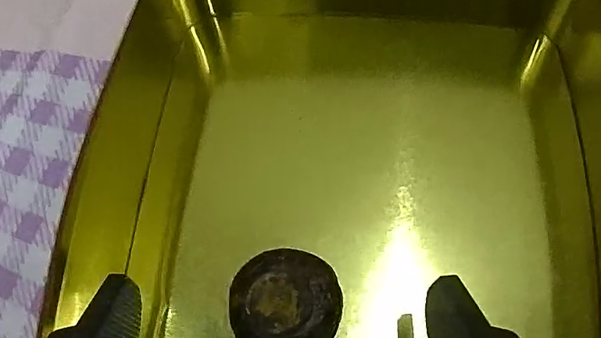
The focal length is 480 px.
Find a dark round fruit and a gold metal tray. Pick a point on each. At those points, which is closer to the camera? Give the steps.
Dark round fruit: pixel (283, 297), depth ≈ 13.8 cm
Gold metal tray: pixel (409, 110), depth ≈ 18.5 cm
Depths: 13.8 < 18.5
Closer: dark round fruit
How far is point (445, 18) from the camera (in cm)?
20.0
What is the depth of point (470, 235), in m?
0.161
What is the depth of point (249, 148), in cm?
18.6
